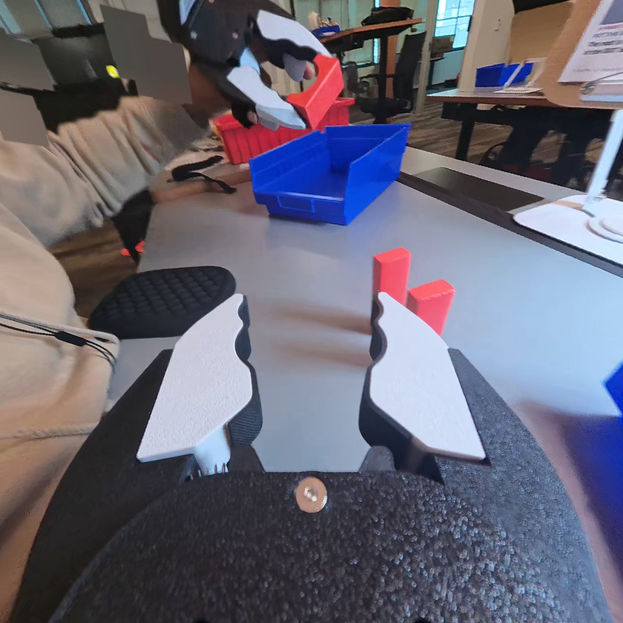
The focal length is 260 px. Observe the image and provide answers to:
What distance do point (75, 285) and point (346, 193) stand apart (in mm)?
2350

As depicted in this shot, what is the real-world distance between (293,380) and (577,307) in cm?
30.2

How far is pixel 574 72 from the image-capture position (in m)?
0.312

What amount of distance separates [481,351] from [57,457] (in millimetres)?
347

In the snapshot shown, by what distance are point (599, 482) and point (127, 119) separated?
0.601 m

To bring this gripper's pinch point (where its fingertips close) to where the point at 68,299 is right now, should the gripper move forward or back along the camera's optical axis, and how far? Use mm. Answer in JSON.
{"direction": "forward", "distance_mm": 135}

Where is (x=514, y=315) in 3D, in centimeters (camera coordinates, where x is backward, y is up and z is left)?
(-27.4, -0.5, -21.3)

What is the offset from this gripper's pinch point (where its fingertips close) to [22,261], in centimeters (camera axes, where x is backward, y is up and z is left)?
(-11.0, 4.1, 28.1)

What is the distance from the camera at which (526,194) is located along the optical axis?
47.0 centimetres

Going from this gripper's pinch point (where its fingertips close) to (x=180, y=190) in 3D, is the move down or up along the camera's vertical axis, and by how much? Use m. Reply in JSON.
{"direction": "up", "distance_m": 0.315}

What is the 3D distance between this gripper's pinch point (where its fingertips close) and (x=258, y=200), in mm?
443

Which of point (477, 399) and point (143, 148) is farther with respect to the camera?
point (143, 148)

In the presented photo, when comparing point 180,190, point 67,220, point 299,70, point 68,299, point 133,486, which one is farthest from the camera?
point 180,190

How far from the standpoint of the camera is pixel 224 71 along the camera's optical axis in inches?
10.99

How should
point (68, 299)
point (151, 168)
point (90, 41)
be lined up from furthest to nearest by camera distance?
point (90, 41), point (151, 168), point (68, 299)

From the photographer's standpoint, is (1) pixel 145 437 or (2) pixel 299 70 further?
(2) pixel 299 70

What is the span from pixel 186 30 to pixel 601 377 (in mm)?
506

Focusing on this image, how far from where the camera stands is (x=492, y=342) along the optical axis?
252 millimetres

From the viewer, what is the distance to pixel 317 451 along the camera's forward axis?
0.659 feet

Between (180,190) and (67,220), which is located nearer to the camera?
(67,220)

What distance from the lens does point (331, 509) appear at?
47 mm

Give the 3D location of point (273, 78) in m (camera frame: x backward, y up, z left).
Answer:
(-4.817, 4.291, 0.703)

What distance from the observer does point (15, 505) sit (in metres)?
0.161

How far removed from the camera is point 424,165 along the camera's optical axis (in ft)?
2.130

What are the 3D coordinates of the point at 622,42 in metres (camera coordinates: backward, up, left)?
(-0.278, 0.286, -0.331)

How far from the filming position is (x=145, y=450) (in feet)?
0.199

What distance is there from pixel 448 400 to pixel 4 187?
471 mm
